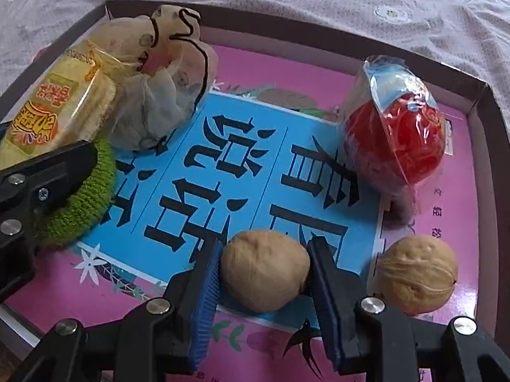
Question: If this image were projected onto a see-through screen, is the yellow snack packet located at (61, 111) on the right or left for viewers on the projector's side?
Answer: left

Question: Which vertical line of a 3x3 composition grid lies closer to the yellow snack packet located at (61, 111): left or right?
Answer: left

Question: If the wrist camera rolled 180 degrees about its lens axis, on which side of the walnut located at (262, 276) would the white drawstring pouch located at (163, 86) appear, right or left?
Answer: right

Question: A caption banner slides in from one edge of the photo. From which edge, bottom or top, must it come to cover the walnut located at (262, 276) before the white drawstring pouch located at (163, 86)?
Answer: bottom

